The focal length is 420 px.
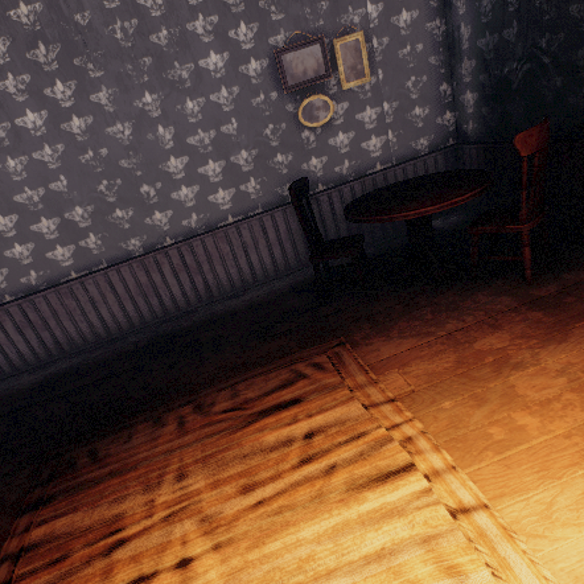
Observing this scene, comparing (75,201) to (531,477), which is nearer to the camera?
(531,477)

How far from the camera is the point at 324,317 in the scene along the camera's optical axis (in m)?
4.17

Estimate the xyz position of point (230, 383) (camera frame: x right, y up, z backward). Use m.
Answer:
(-0.51, -0.77, -3.45)

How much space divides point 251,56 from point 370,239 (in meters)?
2.57

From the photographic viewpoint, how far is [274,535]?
199 cm

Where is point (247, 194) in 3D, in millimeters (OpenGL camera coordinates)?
(-548, 1161, -5305)

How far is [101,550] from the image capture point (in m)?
2.20

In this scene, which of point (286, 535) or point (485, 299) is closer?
point (286, 535)

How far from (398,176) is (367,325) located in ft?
8.81

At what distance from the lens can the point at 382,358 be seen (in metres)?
3.24

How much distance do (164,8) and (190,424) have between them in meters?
4.17

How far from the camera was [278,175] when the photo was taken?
533cm

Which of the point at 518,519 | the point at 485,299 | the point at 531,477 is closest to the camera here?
the point at 518,519

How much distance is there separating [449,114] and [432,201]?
97.6 inches

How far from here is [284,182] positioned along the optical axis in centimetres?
538

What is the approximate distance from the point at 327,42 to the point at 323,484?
4751 millimetres

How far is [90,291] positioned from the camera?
5.12 metres

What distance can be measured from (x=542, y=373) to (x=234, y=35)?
4.45 meters

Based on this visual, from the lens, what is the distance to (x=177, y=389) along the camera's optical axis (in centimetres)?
369

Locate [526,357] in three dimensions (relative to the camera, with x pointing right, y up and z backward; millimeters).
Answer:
(1541, -441, -2788)

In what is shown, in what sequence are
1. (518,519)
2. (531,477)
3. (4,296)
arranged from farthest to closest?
1. (4,296)
2. (531,477)
3. (518,519)

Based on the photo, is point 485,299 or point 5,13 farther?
point 5,13

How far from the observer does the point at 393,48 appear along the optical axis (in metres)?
5.24
